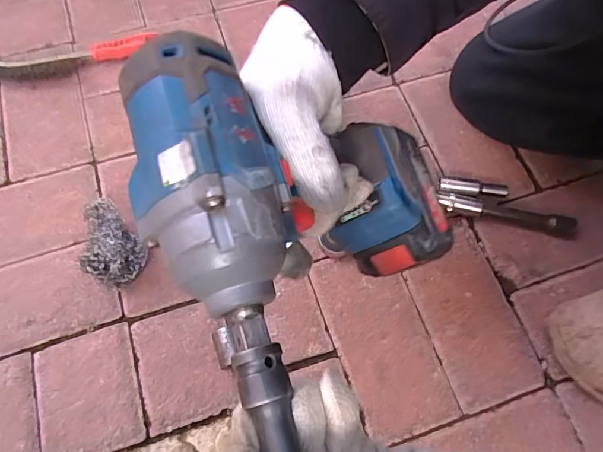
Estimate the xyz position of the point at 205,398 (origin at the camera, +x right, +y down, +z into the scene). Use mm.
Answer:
(-96, 172, 441)

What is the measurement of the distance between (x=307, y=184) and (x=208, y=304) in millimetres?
88

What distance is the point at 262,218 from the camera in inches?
7.54

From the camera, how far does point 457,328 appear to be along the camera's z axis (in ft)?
1.53

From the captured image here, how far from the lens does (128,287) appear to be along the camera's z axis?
46.0 cm

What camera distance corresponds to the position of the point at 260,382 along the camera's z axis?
0.18m

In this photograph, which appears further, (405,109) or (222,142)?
(405,109)

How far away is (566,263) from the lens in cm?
50.1

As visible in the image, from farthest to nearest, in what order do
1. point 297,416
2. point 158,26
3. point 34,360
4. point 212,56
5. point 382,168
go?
point 158,26 > point 34,360 > point 382,168 > point 212,56 > point 297,416

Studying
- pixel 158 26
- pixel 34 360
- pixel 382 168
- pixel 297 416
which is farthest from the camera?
pixel 158 26

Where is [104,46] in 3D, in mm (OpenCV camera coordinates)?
(-253, -231, 572)

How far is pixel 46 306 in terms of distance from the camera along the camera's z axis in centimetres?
47.0

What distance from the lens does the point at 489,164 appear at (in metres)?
0.55

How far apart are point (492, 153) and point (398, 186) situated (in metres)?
0.29

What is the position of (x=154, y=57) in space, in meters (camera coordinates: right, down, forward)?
(-0.067, -0.077, 0.202)

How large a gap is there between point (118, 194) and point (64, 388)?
0.704 ft

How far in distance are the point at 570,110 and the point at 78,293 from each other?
52.7cm

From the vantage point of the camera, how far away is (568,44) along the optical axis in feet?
1.28

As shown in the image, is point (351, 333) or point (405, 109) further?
point (405, 109)

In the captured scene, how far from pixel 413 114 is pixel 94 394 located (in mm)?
483

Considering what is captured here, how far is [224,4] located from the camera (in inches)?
24.94

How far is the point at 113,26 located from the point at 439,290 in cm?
54.9
